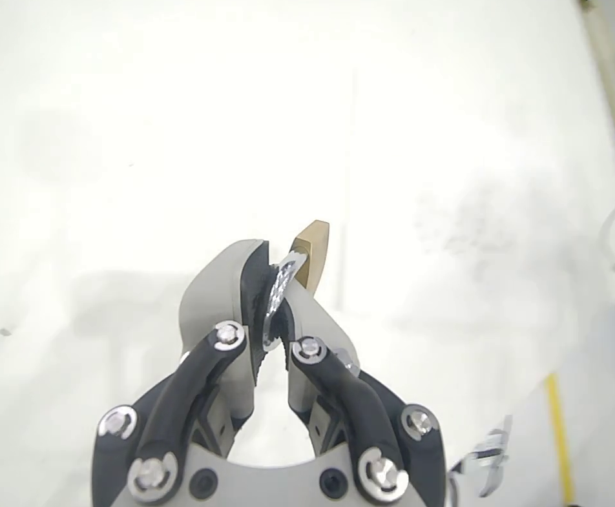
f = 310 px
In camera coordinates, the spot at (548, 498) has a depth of 1546 mm.
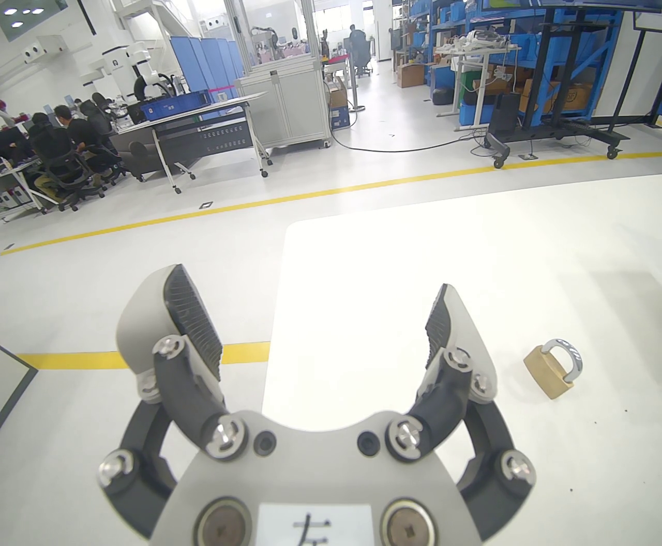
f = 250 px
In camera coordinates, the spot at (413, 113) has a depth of 3502 mm.
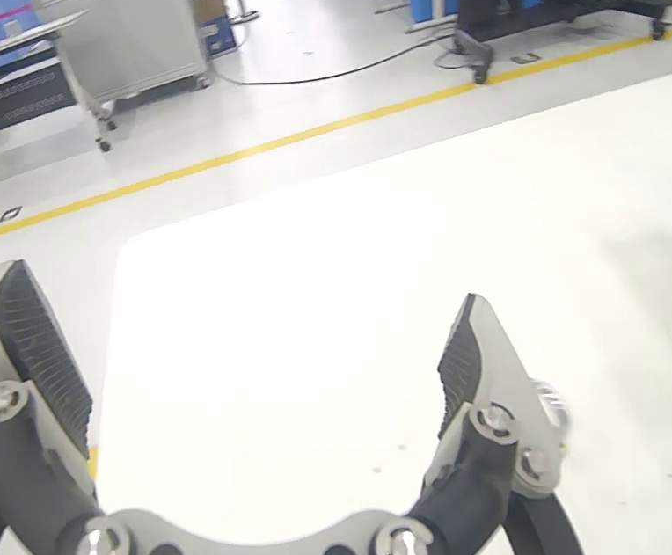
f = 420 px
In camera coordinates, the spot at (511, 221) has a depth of 438 mm.
